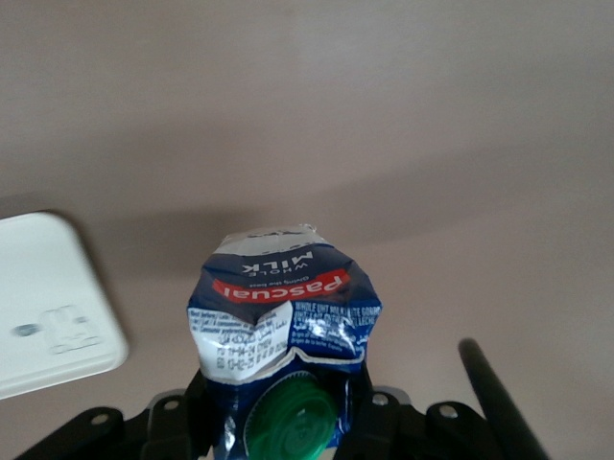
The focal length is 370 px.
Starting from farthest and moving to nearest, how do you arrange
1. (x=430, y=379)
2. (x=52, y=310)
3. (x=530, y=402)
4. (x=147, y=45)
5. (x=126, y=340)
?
(x=530, y=402), (x=430, y=379), (x=126, y=340), (x=52, y=310), (x=147, y=45)

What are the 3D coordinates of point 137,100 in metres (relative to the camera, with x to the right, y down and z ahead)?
(-0.177, -0.135, 0.379)

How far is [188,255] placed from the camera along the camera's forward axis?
0.446m

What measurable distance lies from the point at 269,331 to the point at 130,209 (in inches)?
13.75

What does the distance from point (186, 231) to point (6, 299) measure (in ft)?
0.716

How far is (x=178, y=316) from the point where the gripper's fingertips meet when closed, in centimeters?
34.9

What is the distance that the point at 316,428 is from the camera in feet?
0.425

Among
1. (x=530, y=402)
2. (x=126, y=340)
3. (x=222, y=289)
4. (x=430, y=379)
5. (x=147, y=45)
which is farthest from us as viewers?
(x=530, y=402)

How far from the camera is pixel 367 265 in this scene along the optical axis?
0.489 metres

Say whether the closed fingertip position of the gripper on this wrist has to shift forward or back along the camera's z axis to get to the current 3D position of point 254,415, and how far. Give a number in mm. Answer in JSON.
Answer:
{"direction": "back", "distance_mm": 37}

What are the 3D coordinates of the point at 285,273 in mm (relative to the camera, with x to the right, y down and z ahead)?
(-10, 18, 162)

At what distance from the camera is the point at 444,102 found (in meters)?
0.430

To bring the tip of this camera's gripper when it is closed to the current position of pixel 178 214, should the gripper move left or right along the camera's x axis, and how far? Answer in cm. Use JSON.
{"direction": "left", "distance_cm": 13.9}

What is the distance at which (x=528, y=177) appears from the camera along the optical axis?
0.482 meters

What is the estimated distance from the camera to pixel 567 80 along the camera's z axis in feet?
1.457

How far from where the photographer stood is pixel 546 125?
0.460 m

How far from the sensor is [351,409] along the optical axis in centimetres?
12.4

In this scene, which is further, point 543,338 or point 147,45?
point 543,338

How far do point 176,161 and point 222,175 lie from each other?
5.1cm

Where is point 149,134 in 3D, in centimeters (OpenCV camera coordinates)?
(-17.0, -10.3, 39.2)

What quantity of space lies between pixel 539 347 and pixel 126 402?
0.632 metres

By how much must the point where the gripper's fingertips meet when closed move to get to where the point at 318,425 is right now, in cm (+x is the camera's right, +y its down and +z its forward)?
(1.4, 0.8, -3.4)

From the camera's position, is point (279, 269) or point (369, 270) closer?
point (279, 269)

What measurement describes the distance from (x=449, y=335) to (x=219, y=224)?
1.231 ft

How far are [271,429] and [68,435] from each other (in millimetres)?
60

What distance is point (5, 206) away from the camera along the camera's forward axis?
0.393 metres

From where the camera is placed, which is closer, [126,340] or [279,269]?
[279,269]
